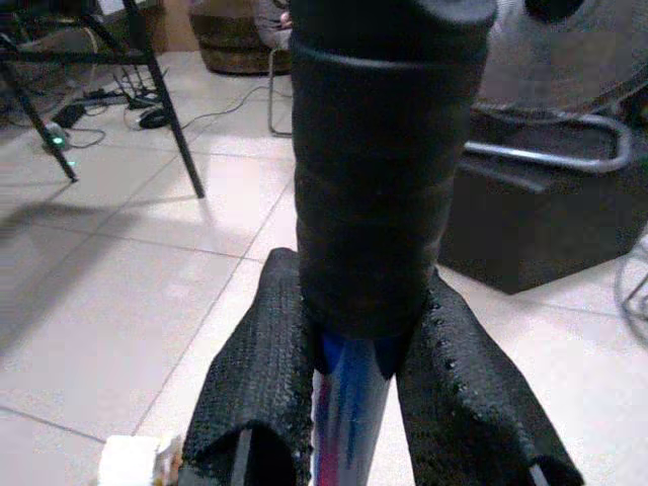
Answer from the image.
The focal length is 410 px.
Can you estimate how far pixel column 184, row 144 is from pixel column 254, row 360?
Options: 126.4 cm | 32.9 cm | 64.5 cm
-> 126.4 cm
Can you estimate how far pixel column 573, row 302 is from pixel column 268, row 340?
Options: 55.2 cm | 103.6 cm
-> 103.6 cm
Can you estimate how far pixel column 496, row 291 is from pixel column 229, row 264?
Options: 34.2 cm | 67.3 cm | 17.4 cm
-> 67.3 cm
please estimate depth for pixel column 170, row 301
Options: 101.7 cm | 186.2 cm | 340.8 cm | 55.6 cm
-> 101.7 cm
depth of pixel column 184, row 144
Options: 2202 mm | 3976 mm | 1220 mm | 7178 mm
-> 1220 mm
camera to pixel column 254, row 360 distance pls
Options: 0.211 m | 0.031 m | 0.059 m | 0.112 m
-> 0.059 m
